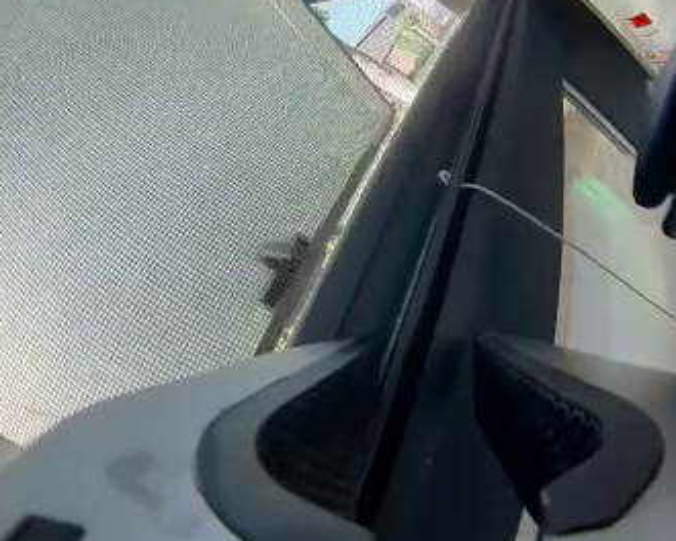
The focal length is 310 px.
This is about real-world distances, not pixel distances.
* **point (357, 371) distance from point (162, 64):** 0.495 m
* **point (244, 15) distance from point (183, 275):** 0.431 m
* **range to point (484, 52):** 0.141 m
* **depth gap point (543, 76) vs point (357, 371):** 0.069 m
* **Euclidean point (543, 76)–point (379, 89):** 0.445 m
